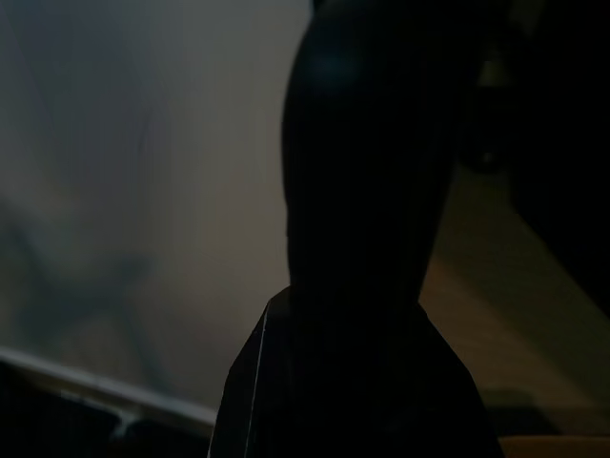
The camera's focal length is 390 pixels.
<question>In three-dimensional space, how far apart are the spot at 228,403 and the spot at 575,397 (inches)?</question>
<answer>44.1 inches</answer>
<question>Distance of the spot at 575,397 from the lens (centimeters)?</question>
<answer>90.6 centimeters</answer>
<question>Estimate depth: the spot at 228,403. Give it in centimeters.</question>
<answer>6.8 centimeters</answer>
